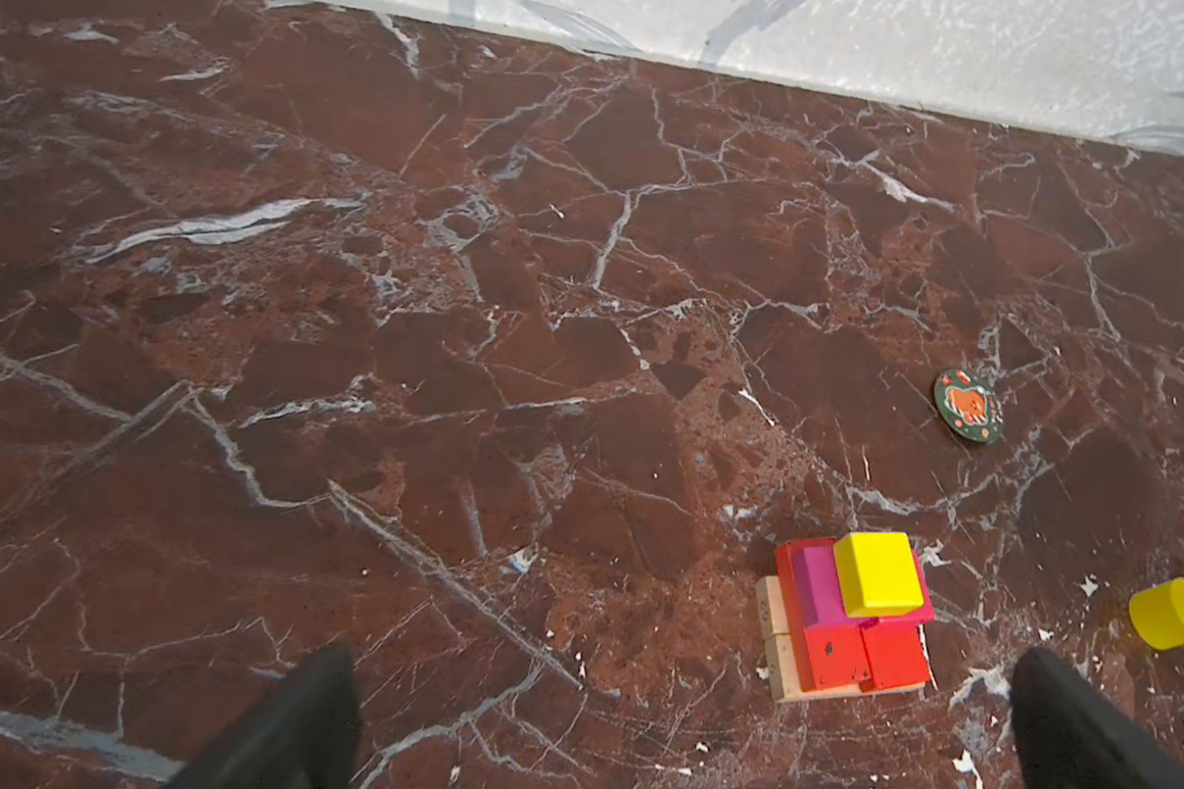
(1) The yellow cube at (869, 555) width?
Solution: 3.5 centimetres
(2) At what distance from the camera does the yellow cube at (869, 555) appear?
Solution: 30.2 centimetres
